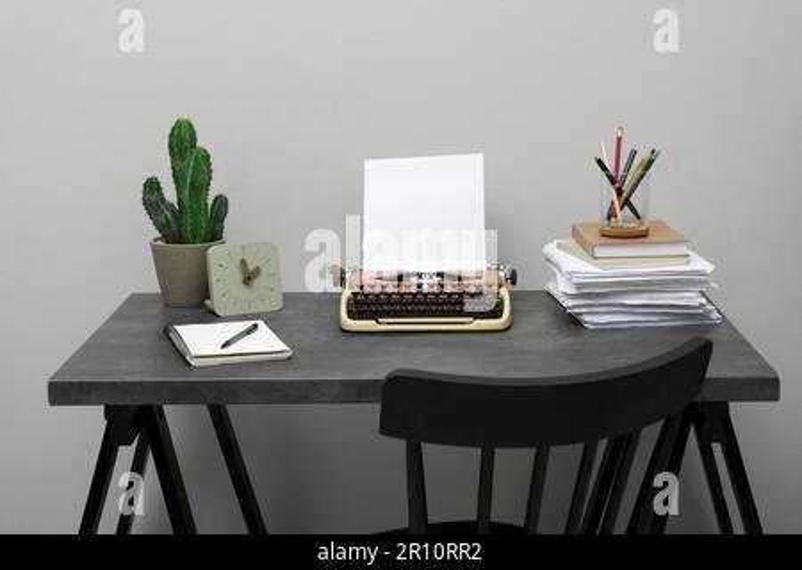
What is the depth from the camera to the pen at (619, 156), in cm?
191.5
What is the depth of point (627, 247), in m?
1.811
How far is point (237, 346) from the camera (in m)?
1.679
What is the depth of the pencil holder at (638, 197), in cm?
188.8
